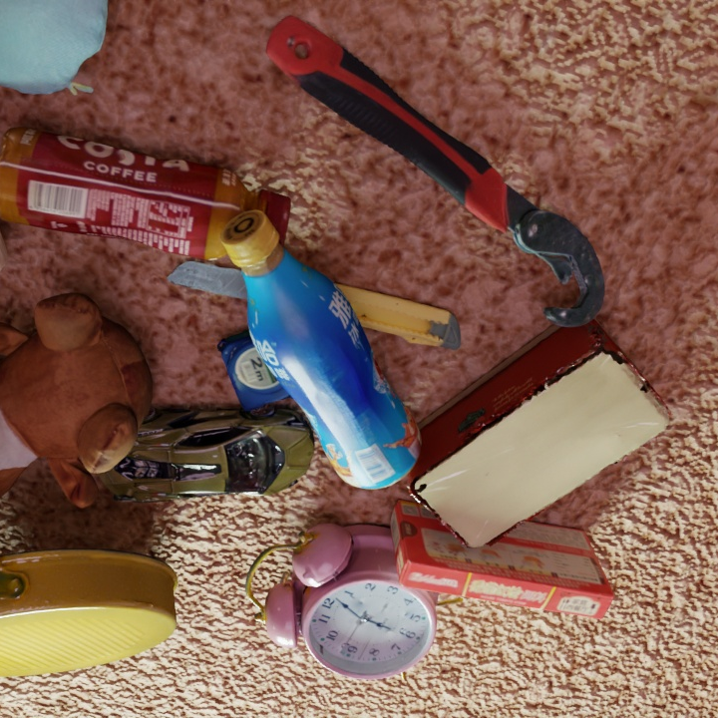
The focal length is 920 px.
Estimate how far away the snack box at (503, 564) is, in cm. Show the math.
Edge pixels: (394, 542), (606, 577)
Actual span parallel to the image plane ≈ 15.9 cm
Apparent span = √((606 − 394)² + (577 − 542)²) = 215 px
Distance from the camera = focal length × actual span / apparent span = 920 × 15.9 / 215 = 68.0 cm
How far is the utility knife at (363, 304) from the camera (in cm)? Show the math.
Edge pixels: (179, 265), (460, 333)
Actual span parallel to the image plane ≈ 19.5 cm
Apparent span = √((460 − 179)² + (333 − 265)²) = 289 px
Distance from the camera = focal length × actual span / apparent span = 920 × 19.5 / 289 = 62.1 cm
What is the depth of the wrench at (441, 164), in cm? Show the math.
Edge pixels: (288, 17), (601, 309)
Actual span parallel to the image plane ≈ 26.3 cm
Apparent span = √((601 − 288)² + (309 − 17)²) = 428 px
Distance from the camera = focal length × actual span / apparent span = 920 × 26.3 / 428 = 56.5 cm
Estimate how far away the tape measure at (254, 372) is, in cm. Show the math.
Edge pixels: (237, 333), (266, 405)
Actual span parallel to the image plane ≈ 5.4 cm
Apparent span = √((266 − 237)² + (405 − 333)²) = 78 px
Distance from the camera = focal length × actual span / apparent span = 920 × 5.4 / 78 = 63.7 cm
